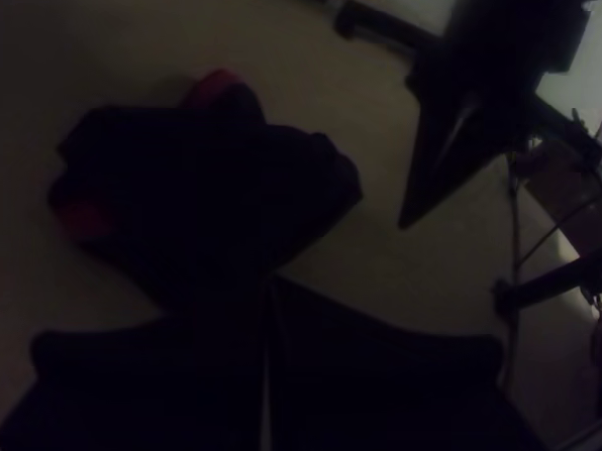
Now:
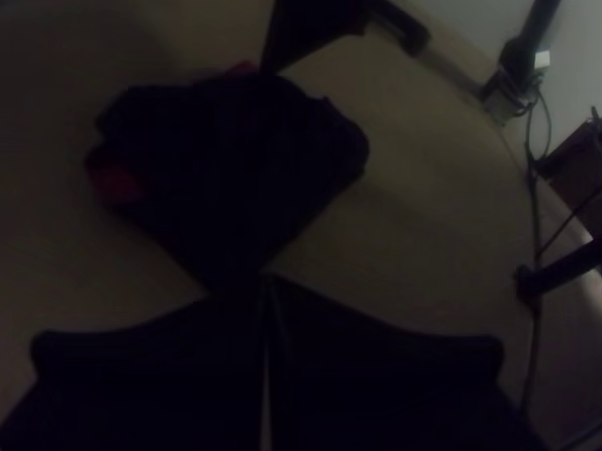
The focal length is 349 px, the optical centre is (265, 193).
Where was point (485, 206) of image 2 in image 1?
[465, 220]
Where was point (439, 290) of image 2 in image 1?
[418, 313]
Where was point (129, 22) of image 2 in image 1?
[97, 24]
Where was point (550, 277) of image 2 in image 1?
[530, 295]
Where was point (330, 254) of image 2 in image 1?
[309, 284]
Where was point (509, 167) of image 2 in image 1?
[490, 177]
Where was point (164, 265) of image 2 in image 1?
[137, 304]
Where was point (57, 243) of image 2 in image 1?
[26, 282]
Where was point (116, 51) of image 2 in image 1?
[82, 59]
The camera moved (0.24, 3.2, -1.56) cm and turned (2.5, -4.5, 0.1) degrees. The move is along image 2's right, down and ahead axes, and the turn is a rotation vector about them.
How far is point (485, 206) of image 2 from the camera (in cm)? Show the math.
Match in image 1: (465, 220)
Lens distortion: too large to triangulate
Depth by eye ≈ 35.6 cm
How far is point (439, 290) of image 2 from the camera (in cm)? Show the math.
Match in image 1: (418, 313)
Lens distortion: too large to triangulate
Depth by eye ≈ 27.5 cm
